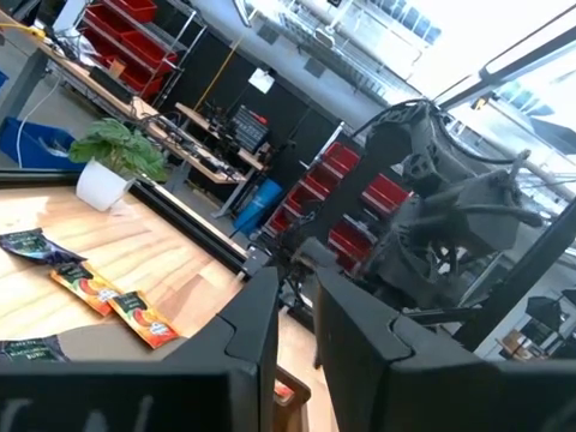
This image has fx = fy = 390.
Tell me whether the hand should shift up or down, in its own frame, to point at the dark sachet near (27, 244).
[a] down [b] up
a
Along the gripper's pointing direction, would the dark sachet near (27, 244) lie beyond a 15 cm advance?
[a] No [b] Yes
b
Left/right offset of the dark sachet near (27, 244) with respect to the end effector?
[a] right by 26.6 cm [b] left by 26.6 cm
b
